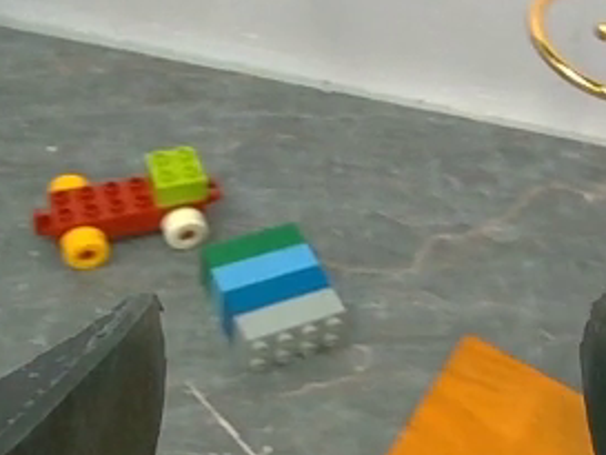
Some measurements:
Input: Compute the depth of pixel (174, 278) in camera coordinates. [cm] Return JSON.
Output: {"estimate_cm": 62.3}
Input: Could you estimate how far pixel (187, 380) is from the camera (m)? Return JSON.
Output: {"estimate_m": 0.573}
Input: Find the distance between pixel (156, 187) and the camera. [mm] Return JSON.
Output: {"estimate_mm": 618}
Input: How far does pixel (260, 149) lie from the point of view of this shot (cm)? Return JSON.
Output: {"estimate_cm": 71.1}
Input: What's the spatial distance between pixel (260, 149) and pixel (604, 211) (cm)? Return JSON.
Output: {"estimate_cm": 26.1}
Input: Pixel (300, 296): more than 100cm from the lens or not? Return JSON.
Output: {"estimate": false}
